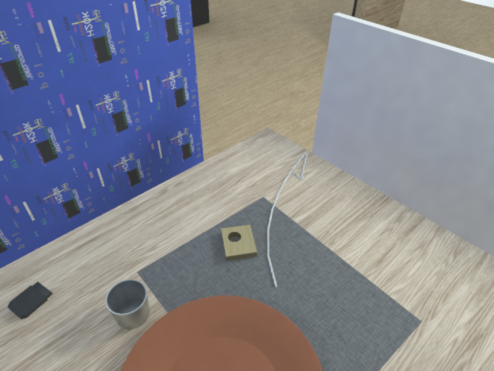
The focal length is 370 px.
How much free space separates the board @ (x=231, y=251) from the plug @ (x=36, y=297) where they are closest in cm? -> 26.2
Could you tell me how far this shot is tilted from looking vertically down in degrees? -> 48
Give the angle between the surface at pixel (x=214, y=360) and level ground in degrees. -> 0
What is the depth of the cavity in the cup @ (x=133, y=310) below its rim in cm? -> 4.1
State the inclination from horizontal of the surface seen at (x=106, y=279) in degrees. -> 0
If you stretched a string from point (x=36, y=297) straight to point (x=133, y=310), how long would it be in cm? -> 14.5
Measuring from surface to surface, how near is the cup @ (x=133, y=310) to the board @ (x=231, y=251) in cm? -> 13.4
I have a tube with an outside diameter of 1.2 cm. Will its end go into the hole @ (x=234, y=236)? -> Yep
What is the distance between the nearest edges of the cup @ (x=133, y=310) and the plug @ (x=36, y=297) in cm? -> 10.4
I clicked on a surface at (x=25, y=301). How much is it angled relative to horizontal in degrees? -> 0
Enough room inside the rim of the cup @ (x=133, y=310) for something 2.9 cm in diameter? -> Yep
